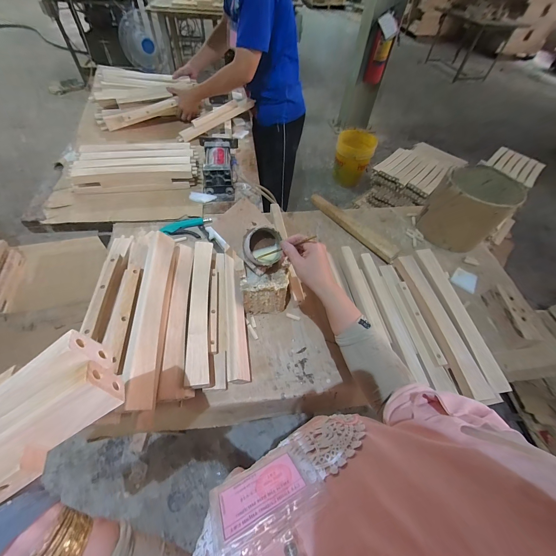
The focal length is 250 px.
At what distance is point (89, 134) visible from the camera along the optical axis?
42.90 inches

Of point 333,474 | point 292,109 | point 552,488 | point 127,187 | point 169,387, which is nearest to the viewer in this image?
point 552,488

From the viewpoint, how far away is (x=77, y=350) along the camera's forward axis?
23.5 cm

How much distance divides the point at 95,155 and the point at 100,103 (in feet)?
1.346

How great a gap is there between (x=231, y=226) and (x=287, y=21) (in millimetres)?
992

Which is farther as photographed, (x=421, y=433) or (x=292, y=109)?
(x=292, y=109)

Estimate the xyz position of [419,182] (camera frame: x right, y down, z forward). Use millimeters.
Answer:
(976, -662, 1753)

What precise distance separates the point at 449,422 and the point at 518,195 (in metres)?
0.880

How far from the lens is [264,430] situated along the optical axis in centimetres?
128.9

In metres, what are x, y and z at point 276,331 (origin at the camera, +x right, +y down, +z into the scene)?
(-0.004, 0.139, 0.661)

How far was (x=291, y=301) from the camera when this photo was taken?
2.327 feet

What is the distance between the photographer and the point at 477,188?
902 mm

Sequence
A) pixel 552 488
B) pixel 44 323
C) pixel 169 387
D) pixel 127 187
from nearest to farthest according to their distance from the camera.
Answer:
pixel 552 488, pixel 169 387, pixel 127 187, pixel 44 323

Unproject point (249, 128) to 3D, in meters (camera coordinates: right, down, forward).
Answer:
(-0.145, -0.754, 1.282)

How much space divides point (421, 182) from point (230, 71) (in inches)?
54.73

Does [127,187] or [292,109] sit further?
[292,109]

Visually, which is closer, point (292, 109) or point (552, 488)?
point (552, 488)

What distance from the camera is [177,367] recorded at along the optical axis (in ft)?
1.668

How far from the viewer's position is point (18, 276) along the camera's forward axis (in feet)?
4.943

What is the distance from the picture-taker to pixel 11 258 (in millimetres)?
1542

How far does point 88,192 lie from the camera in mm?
884

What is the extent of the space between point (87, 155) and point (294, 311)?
0.936m

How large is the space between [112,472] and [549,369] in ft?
5.483
